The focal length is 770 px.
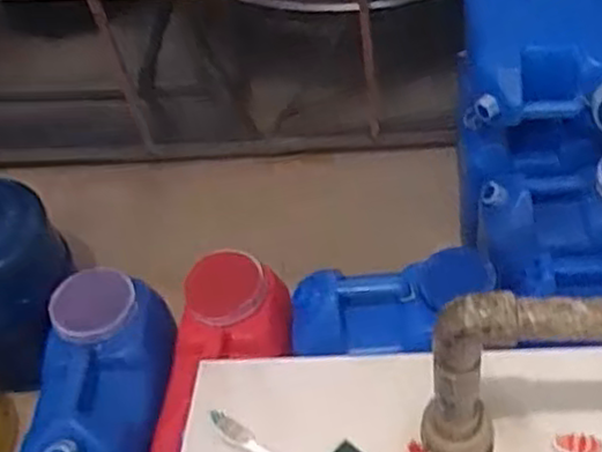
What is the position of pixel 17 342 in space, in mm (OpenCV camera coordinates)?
(-438, 184, 1354)

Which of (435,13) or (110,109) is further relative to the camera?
(110,109)

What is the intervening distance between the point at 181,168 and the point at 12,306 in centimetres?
71.1

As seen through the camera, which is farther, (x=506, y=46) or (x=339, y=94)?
(x=339, y=94)

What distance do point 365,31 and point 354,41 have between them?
0.04 m

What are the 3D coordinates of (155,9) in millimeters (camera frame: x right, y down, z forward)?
(-313, -484, 1787)

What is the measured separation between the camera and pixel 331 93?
5.898ft

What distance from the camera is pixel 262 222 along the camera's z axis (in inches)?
79.70

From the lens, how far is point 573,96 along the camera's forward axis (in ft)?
3.86

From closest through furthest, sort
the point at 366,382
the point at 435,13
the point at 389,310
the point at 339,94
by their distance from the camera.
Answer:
the point at 366,382, the point at 389,310, the point at 435,13, the point at 339,94

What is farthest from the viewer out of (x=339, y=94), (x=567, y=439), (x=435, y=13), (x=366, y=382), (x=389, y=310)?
(x=339, y=94)

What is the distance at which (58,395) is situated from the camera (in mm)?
1212

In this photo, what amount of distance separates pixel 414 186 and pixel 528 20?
0.68 meters

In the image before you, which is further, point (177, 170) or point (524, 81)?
point (177, 170)

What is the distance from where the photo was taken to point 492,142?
1.32m

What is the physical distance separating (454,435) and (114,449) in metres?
0.77

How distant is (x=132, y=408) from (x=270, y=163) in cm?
88.3

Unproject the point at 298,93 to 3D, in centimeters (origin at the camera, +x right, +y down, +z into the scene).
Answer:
(0.0, -31.2, 181.7)

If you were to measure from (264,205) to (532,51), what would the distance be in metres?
0.95

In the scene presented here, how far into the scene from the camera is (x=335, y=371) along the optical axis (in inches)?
22.33

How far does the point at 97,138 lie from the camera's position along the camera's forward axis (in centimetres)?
200.1

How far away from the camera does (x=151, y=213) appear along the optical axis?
205.3 cm

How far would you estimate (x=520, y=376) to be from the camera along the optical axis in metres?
0.54
